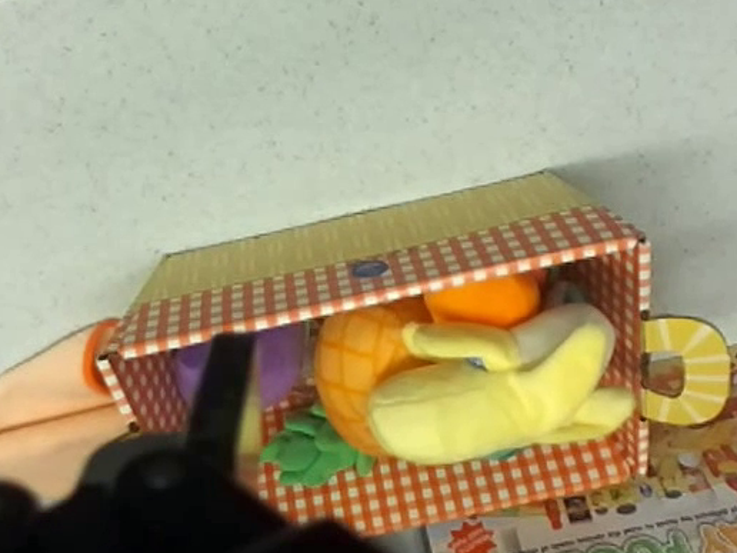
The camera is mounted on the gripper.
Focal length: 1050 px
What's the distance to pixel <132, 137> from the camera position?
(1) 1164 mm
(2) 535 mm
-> 2
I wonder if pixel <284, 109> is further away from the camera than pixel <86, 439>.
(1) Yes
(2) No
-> 2
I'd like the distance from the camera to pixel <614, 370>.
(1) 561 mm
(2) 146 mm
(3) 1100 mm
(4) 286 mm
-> 1
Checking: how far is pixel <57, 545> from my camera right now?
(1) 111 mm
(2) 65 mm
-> 1
